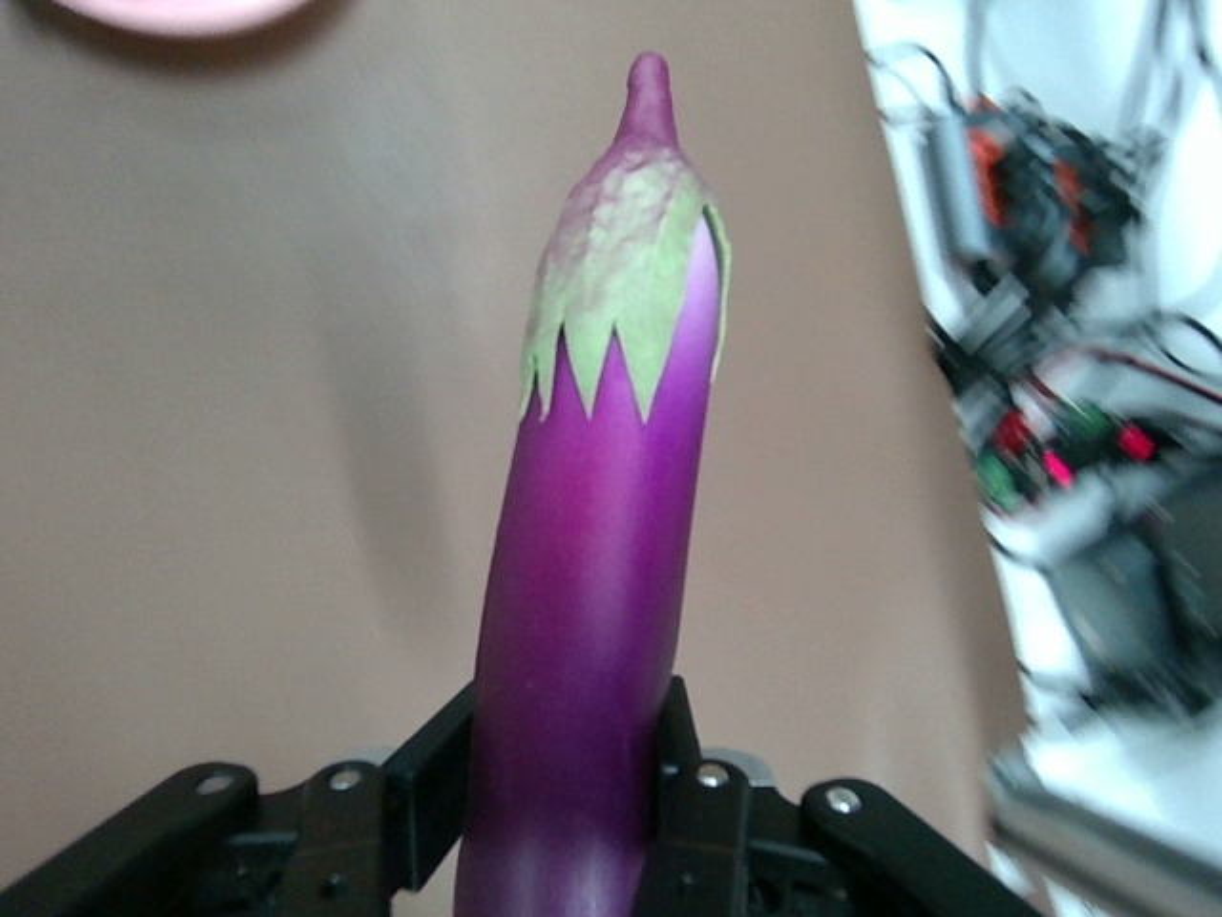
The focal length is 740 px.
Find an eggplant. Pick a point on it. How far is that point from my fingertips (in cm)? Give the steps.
Where the fingertips would meet: at (570, 746), depth ≈ 16.4 cm
Eggplant: at (579, 631), depth ≈ 12.7 cm
Ahead = object depth - fingertip depth = 12.7 - 16.4 = -3.7 cm
Right of the fingertips ≈ 0.4 cm
Down from the fingertips ≈ -3.4 cm
Distance = √(ahead² + right² + down²) = √((-3.7)² + 0.4² + (-3.4)²) = 5.0 cm
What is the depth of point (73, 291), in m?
0.363
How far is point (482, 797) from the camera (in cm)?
13.2
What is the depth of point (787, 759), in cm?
42.7
